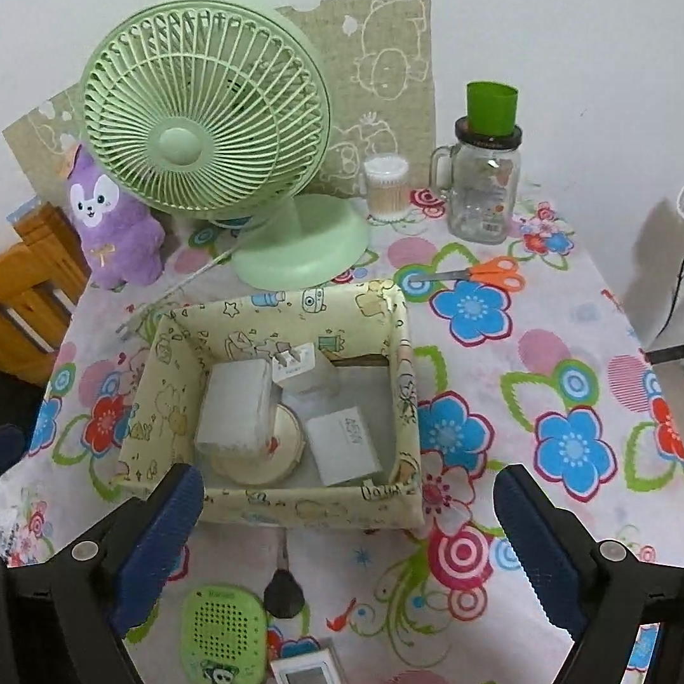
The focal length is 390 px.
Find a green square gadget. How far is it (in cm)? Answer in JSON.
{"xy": [222, 639], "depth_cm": 23.2}
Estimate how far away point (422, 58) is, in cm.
36.1
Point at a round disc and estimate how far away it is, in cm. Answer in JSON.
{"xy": [281, 458], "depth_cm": 29.9}
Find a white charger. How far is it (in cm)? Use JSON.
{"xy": [348, 445], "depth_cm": 28.3}
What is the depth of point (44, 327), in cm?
61.2
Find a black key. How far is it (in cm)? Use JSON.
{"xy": [284, 591], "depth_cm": 25.5}
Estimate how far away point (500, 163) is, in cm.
34.1
